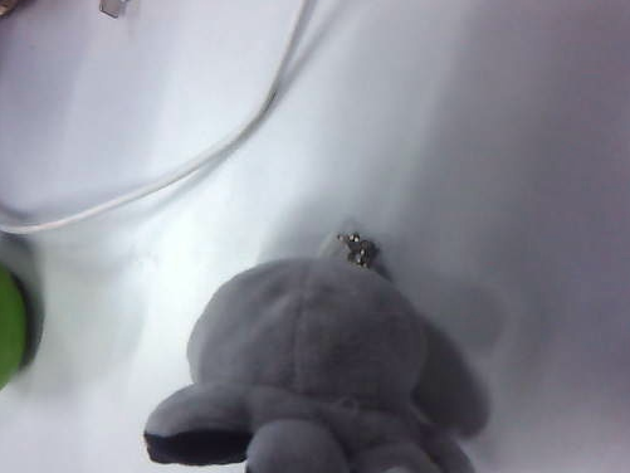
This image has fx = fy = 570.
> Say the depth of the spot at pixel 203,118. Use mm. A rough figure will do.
~207 mm
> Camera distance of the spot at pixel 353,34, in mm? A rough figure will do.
~175 mm
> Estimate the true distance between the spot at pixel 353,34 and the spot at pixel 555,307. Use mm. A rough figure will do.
~98 mm
